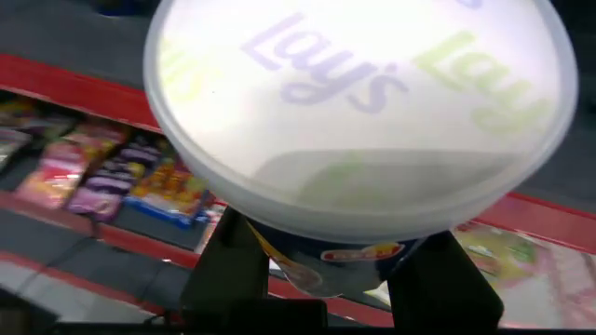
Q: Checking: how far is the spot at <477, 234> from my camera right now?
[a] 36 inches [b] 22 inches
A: b
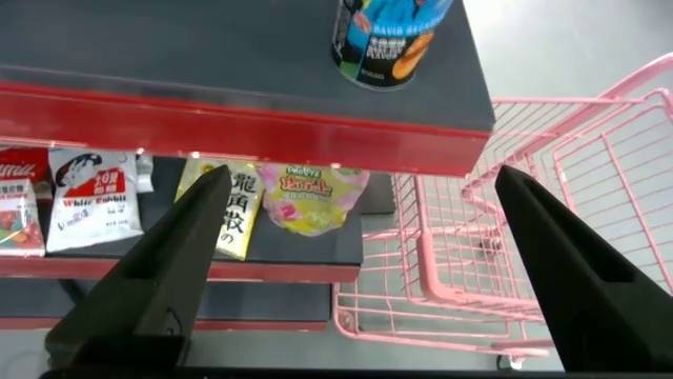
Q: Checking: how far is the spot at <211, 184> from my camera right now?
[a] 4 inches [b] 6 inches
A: a
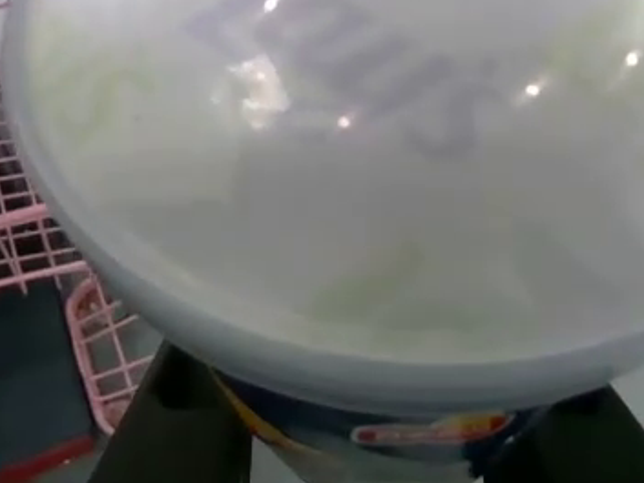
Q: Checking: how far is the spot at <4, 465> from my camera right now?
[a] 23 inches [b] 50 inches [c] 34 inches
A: c
